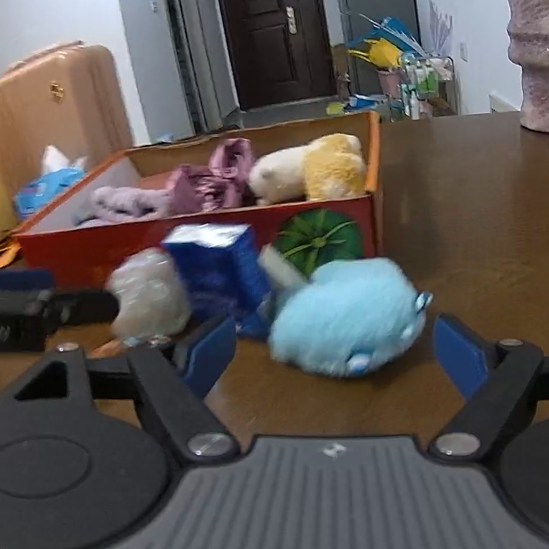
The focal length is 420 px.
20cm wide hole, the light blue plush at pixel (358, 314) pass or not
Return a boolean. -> true
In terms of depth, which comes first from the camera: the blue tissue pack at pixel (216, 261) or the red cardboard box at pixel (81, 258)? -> blue tissue pack
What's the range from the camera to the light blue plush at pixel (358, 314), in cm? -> 21.6
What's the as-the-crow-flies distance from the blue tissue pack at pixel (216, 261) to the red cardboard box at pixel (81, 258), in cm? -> 16.6
